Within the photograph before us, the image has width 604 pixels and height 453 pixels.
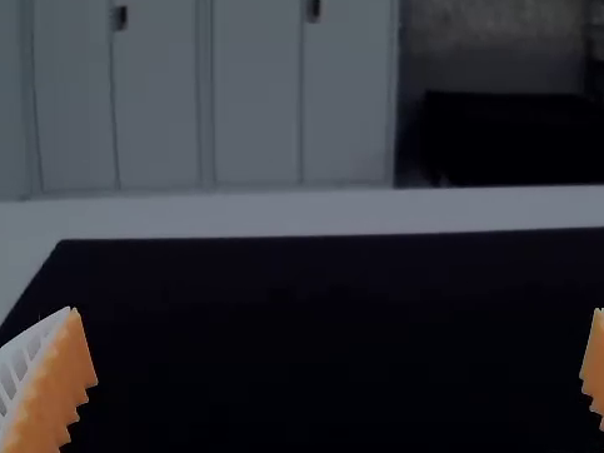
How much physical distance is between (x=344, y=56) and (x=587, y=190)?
7.953 ft

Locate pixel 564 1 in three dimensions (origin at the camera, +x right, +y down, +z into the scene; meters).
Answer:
(1.627, -1.407, 3.847)

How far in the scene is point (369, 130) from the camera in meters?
3.582

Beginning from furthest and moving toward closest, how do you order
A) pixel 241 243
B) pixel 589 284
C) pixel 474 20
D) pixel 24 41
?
pixel 474 20 > pixel 24 41 > pixel 241 243 > pixel 589 284

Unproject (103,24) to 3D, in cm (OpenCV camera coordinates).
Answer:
(-105.7, -104.9, 333.1)

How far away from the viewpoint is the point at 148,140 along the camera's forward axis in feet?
11.675

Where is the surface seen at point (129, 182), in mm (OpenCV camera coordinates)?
(-939, -237, 3624)

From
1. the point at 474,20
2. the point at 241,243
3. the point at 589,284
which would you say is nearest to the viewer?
the point at 589,284

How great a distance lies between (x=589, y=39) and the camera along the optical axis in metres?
3.924

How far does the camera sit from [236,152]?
3602 millimetres

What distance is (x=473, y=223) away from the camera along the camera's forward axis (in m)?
0.997

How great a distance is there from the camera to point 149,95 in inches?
136.81

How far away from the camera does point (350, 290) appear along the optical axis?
2.424 ft

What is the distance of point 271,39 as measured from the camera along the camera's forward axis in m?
3.406

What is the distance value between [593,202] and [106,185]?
2970mm

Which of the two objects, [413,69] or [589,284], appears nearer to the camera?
[589,284]

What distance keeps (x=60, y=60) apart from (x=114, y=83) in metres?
0.342

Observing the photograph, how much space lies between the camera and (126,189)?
3.630 metres

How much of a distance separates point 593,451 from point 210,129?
324.7 centimetres

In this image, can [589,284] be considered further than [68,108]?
No

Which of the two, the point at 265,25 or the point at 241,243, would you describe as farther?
the point at 265,25

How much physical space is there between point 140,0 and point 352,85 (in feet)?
3.943

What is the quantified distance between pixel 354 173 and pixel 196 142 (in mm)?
853
